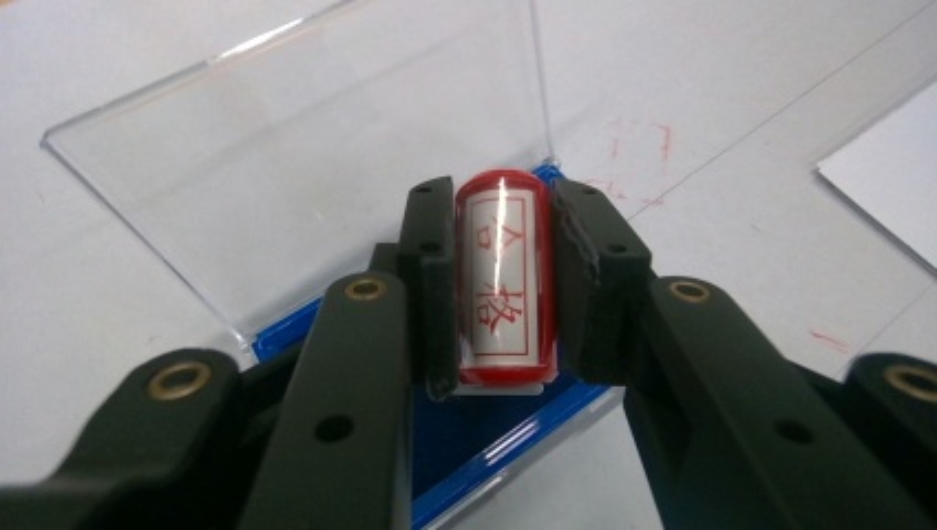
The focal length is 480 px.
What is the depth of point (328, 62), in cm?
23.8
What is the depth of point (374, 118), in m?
0.223
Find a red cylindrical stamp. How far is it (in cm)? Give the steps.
Pixel: (502, 202)
Endpoints: (502, 170), (508, 384)
Size in the image = sqrt((508 - 502)**2 + (384 - 170)**2) = 214 px
True size ~ 4.7 cm
Distance = focal length * true size / size in the image = 480 * 4.7 / 214 = 10.5 cm
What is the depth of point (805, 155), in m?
0.212
